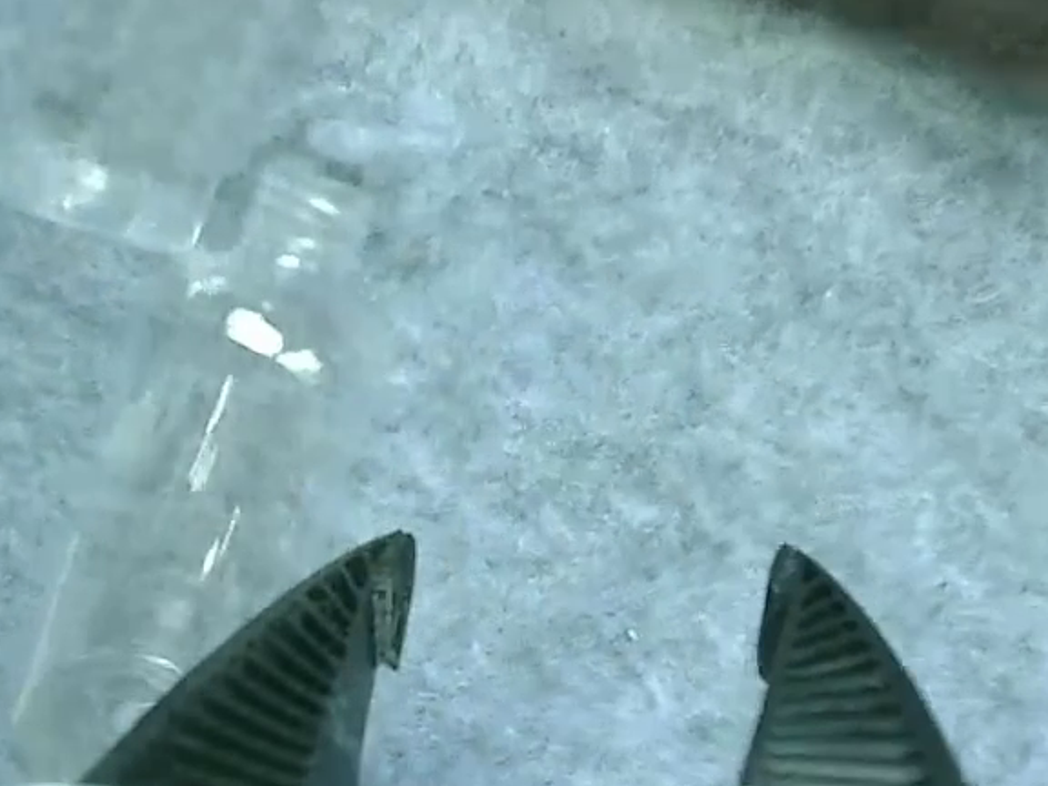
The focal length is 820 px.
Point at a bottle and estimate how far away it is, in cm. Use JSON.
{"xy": [201, 526], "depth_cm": 16.4}
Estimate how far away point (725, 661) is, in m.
0.168
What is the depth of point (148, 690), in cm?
17.2
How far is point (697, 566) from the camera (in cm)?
16.4
